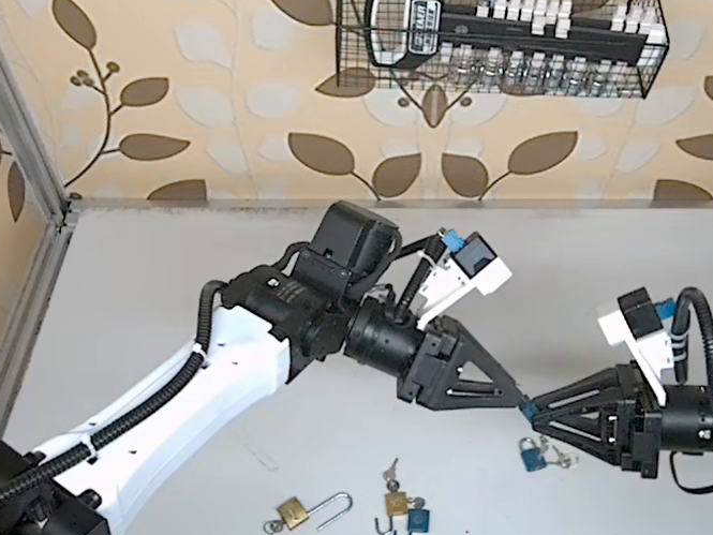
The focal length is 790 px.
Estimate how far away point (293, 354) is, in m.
0.578
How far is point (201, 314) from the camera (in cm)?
55.5
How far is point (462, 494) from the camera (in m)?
0.935
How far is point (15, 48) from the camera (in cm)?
106.2
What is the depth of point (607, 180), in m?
1.237
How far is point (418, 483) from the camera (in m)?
0.944
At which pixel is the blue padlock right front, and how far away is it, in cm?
(531, 459), 95.3 cm
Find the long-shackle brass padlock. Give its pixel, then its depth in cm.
(292, 513), 91.0 cm
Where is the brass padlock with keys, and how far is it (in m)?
(396, 502), 0.917 m
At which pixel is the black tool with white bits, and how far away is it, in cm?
(411, 25), 86.3 cm
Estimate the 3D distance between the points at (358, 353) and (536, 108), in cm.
61.0
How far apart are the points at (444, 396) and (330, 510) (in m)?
0.327
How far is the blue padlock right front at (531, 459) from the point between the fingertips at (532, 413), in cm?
27.3
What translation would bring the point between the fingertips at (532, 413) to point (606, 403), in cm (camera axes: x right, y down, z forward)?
5.3, -1.5, -4.5
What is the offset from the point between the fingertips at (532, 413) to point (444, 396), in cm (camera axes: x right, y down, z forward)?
-8.1, -2.1, -4.1
